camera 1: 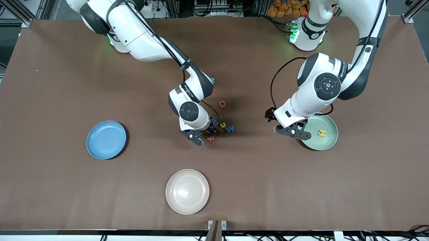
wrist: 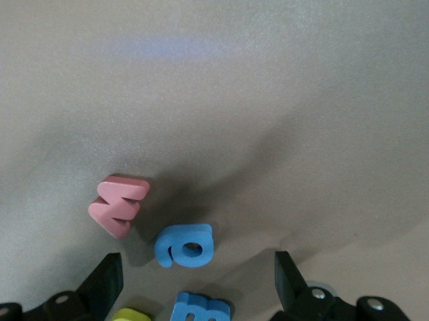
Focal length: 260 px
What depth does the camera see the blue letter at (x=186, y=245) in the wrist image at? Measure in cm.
The depth is 14.9 centimeters.
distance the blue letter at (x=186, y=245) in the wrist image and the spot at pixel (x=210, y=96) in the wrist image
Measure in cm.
Approximately 8.5 centimeters.
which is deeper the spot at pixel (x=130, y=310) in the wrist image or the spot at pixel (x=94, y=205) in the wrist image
I think the spot at pixel (x=130, y=310) in the wrist image.
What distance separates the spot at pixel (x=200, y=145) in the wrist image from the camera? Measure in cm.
Maybe 13.3 centimeters.
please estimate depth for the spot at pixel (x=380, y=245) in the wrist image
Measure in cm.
It's 14.7 centimeters away.
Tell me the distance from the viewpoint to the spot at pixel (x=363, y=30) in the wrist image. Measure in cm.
Roughly 11.4 centimeters from the viewpoint.
